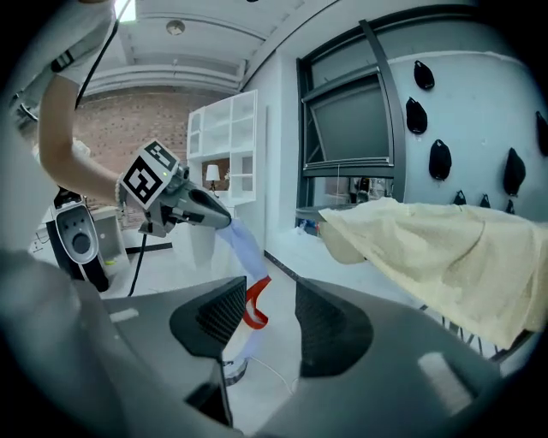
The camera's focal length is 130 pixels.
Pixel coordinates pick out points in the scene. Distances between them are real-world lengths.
how far away is the spot at (289, 191) from the spot at (247, 104)
roughly 43.4 inches

What's the camera depth reading for the spot at (229, 142)?
roughly 47.0 inches

Which is farther out, the spot at (170, 286) or the spot at (193, 134)?
the spot at (193, 134)

what depth is the spot at (328, 272) at
roughly 33.2 inches

Need depth of the spot at (289, 191) from the camera.
roughly 51.5 inches

The spot at (247, 104) or the spot at (384, 278), which one's closer?
the spot at (384, 278)

Estimate, in the real 3D scene, the distance from the spot at (170, 286) to the spot at (328, 272).
roughly 54.3 inches

